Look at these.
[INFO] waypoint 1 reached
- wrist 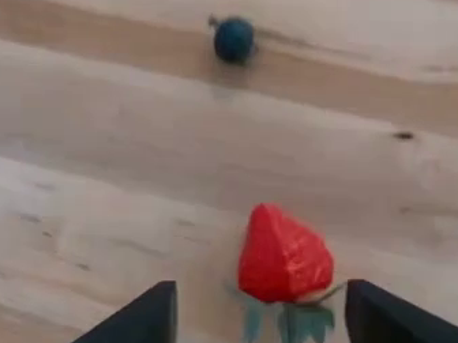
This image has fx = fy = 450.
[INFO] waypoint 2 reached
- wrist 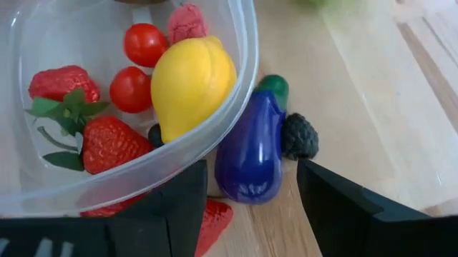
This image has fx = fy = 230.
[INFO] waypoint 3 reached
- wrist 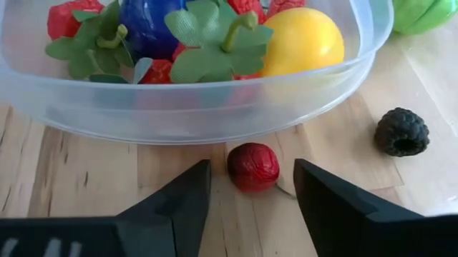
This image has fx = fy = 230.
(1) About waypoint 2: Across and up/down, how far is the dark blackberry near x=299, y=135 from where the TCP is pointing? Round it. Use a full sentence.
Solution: The sideways and vertical offset from the gripper's axis to the dark blackberry near x=299, y=135 is 1in to the right and 0in up.
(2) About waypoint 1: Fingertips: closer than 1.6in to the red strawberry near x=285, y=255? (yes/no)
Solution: Yes.
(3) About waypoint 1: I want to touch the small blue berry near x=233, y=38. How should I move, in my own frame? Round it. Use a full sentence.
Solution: Getting the fingertips onto the small blue berry near x=233, y=38 requires moving 0in to the left, 2in up and 3in forward.
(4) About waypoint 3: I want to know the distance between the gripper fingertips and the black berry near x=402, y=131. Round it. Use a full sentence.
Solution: Measured at the fingertips, my distance to the black berry near x=402, y=131 is 3in.
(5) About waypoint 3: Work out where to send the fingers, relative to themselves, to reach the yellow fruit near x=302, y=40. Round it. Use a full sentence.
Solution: The TCP reaches the yellow fruit near x=302, y=40 after a tool-frame translation of 1in to the right, 2in up and 0in forward.
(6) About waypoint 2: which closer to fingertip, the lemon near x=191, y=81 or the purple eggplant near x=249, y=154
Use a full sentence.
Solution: Between the purple eggplant near x=249, y=154 and the lemon near x=191, y=81, the end-of-arm tool is nearest to the purple eggplant.
